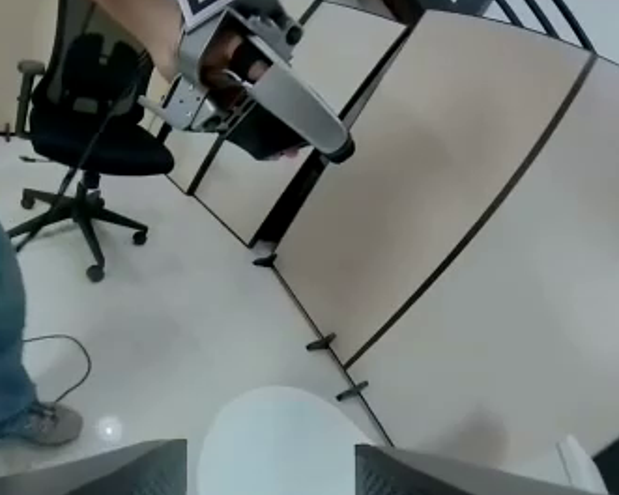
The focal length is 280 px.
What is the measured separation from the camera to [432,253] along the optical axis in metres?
1.167

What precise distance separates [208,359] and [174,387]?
7.57 inches

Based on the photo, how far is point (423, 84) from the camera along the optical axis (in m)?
1.333

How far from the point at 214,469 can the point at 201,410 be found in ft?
1.717

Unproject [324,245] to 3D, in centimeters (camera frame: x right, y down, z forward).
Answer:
(8.4, -1.2, 159.5)

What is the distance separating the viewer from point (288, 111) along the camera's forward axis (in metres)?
0.195

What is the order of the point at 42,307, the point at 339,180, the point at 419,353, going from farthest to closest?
the point at 339,180 → the point at 419,353 → the point at 42,307

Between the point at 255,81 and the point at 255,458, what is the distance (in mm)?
470

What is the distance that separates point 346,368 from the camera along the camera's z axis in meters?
1.324

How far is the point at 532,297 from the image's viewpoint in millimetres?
866

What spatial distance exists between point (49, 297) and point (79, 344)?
0.226 metres

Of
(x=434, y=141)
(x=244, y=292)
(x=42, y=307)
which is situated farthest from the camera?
(x=244, y=292)

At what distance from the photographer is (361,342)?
1302 millimetres

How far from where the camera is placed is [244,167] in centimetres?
197.7

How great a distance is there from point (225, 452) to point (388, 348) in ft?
3.302

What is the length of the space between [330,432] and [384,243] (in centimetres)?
99.7

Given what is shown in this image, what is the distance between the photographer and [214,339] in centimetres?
103.6

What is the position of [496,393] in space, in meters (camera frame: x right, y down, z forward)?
(0.697, 0.487, 0.852)

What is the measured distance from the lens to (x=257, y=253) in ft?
6.380

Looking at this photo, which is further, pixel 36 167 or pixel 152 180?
pixel 152 180

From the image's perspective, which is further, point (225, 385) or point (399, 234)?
point (399, 234)

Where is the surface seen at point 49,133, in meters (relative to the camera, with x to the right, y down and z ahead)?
(-0.738, -0.383, 0.624)

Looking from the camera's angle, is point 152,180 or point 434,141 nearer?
point 434,141
